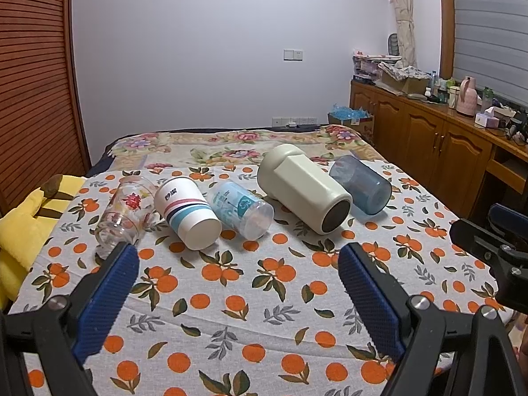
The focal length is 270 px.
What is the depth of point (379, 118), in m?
1.948
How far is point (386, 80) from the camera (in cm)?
181.8
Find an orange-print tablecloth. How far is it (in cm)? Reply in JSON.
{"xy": [224, 301], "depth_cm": 26.3}
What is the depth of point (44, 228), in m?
0.475
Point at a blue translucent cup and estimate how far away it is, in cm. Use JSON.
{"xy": [359, 182], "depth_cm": 40.2}
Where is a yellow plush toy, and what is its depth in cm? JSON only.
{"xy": [28, 226], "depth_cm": 44.5}
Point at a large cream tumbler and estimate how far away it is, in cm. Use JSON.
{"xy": [302, 193], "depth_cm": 35.6}
